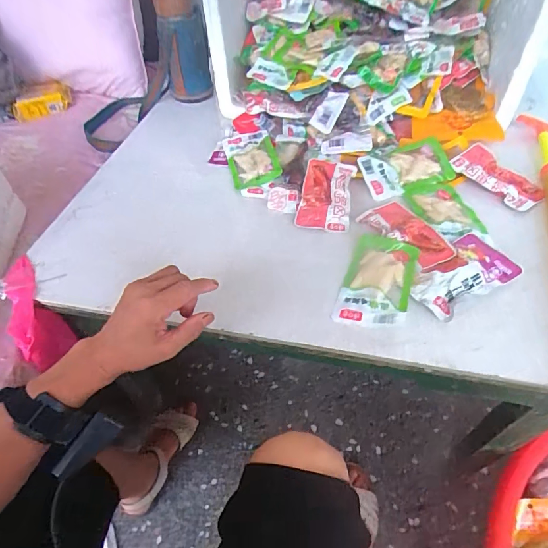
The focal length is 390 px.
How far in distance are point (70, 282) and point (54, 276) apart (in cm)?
2.7

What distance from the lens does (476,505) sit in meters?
0.724

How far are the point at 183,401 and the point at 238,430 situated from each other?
141 mm

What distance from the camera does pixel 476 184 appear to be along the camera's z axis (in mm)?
588

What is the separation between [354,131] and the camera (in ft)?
2.125

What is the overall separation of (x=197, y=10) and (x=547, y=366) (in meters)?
0.846

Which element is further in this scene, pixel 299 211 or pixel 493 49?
pixel 493 49

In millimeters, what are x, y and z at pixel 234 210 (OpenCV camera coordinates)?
(-60, -97, 588)

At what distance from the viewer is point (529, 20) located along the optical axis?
0.585m

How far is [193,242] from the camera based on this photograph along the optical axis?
54.7 cm

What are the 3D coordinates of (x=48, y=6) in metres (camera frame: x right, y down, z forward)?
(-0.570, -0.675, 0.975)

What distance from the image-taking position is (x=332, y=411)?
0.858 meters

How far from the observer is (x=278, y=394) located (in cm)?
88.9

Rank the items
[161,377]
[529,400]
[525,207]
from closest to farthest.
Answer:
[529,400] < [525,207] < [161,377]

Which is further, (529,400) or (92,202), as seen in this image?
(92,202)

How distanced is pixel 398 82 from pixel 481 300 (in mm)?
399

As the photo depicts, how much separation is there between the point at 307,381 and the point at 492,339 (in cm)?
53.3

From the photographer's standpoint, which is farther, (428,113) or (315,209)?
(428,113)

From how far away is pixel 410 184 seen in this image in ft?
1.940

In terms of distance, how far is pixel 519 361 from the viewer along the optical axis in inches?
16.07

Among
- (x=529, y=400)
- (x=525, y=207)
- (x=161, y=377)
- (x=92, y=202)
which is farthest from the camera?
(x=161, y=377)

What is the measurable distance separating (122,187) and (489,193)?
23.63 inches

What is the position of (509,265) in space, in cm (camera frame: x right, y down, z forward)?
(29.4, -1.1, 48.1)
